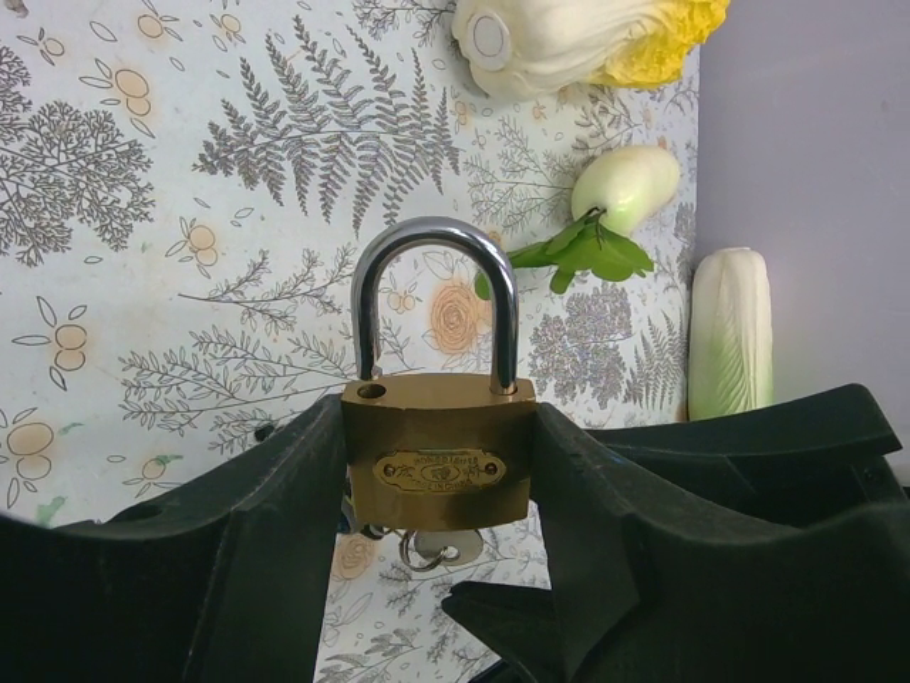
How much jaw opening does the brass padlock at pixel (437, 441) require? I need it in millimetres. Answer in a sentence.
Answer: The estimated width of the brass padlock at pixel (437, 441) is 39 mm.
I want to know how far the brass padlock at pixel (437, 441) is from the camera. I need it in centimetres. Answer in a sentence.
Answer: From where the picture was taken, the brass padlock at pixel (437, 441) is about 13 cm away.
